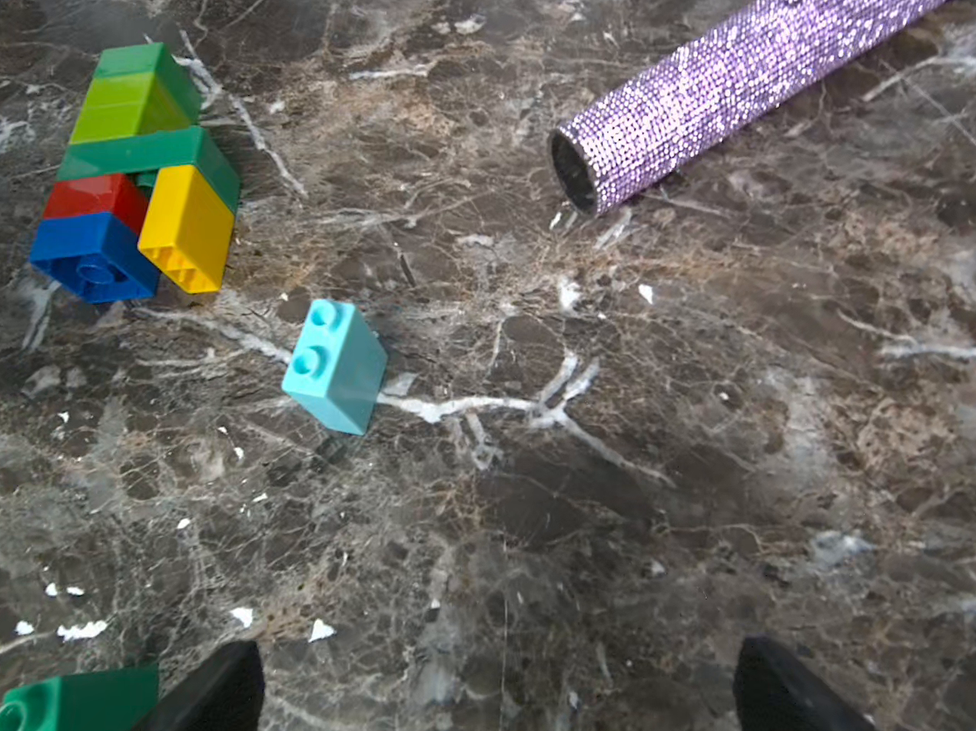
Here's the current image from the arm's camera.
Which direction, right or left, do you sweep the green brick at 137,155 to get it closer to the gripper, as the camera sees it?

right

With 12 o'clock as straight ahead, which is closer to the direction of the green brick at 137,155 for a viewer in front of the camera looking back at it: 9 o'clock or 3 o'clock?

3 o'clock

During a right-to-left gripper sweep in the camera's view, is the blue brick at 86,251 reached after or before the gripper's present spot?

after

